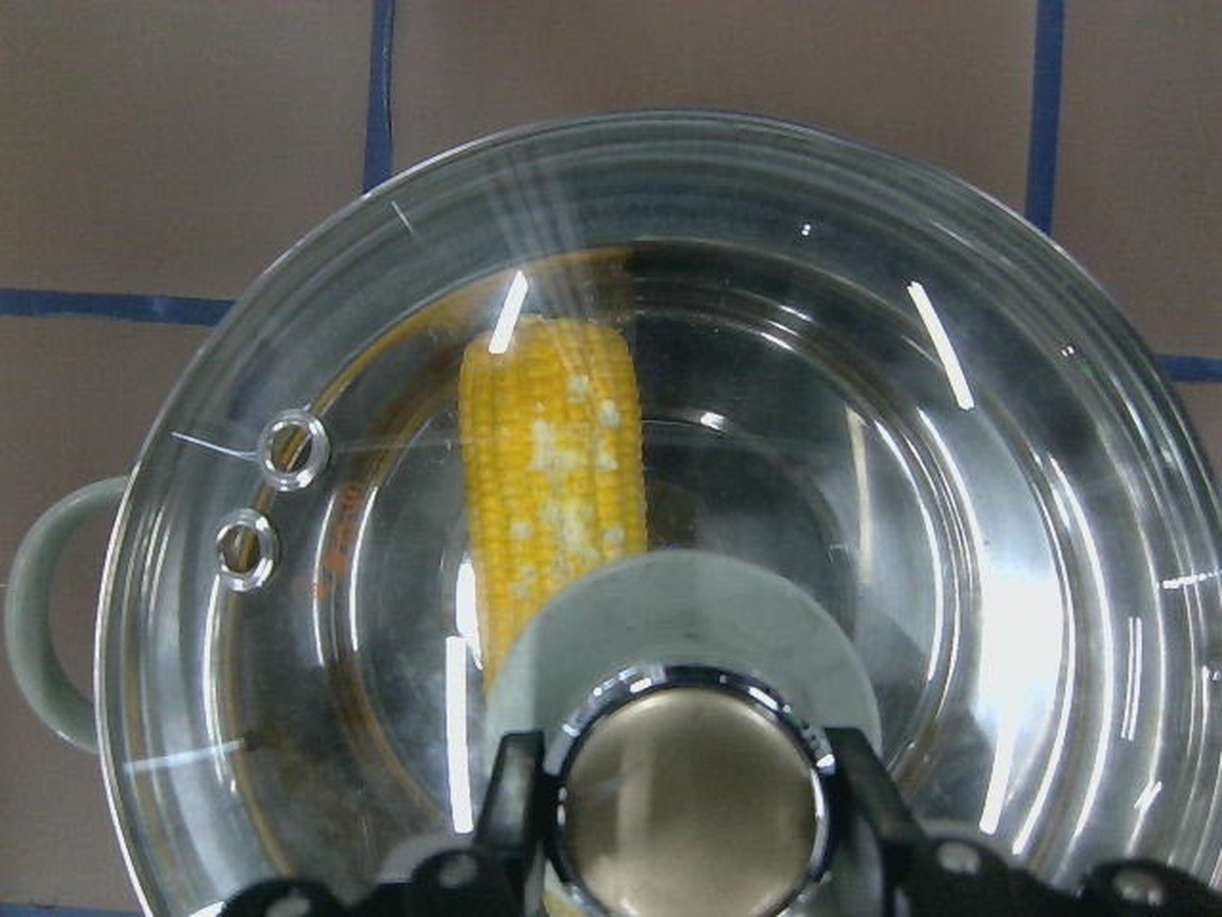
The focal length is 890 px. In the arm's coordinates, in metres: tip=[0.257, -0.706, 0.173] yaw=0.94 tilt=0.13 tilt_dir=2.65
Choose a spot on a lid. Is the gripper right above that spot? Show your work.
Lid: at (596, 342)
Going straight down, the gripper lands at: (680, 778)
Offset right in the picture ≈ -0.015 m
Offset up in the picture ≈ 0.089 m
Picture right, in the arm's axes = (cos(yaw), sin(yaw)) = (cos(0.94), sin(0.94)) = (0.590, 0.808)
Picture up, in the arm's axes = (-sin(yaw), cos(yaw)) = (-0.808, 0.590)
Move = offset right × picture right + offset up × picture up = -0.015 × (0.590, 0.808) + 0.089 × (-0.808, 0.590) = (-0.081, 0.040) m
New position = tip + move = (0.257, -0.706) + (-0.081, 0.040) = (0.176, -0.666) m
Length of the move = √((-0.081)² + 0.040²) = 0.090 m
Lined up (within 0.02 m)? 0.090 ≥ 0.02, so no
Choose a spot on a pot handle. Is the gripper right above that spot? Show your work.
Pot handle: at (58, 702)
Going straight down, the gripper lands at: (680, 778)
Offset right in the picture ≈ -0.146 m
Offset up in the picture ≈ 0.005 m
Picture right, in the arm's axes = (cos(yaw), sin(yaw)) = (cos(0.94), sin(0.94)) = (0.590, 0.808)
Picture up, in the arm's axes = (-sin(yaw), cos(yaw)) = (-0.808, 0.590)
Move = offset right × picture right + offset up × picture up = -0.146 × (0.590, 0.808) + 0.005 × (-0.808, 0.590) = (-0.090, -0.115) m
New position = tip + move = (0.257, -0.706) + (-0.090, -0.115) = (0.167, -0.821) m
Length of the move = √((-0.090)² + (-0.115)²) = 0.146 m
Lined up (within 0.02 m)? 0.146 ≥ 0.02, so no
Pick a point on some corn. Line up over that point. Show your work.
Corn: at (548, 409)
Going straight down, the gripper lands at: (680, 778)
Offset right in the picture ≈ -0.028 m
Offset up in the picture ≈ 0.072 m
Picture right, in the arm's axes = (cos(yaw), sin(yaw)) = (cos(0.94), sin(0.94)) = (0.590, 0.808)
Picture up, in the arm's axes = (-sin(yaw), cos(yaw)) = (-0.808, 0.590)
Move = offset right × picture right + offset up × picture up = -0.028 × (0.590, 0.808) + 0.072 × (-0.808, 0.590) = (-0.075, 0.020) m
New position = tip + move = (0.257, -0.706) + (-0.075, 0.020) = (0.182, -0.686) m
Length of the move = √((-0.075)² + 0.020²) = 0.078 m
Lined up before the move (within 0.02 m)? 0.078 ≥ 0.02, so no
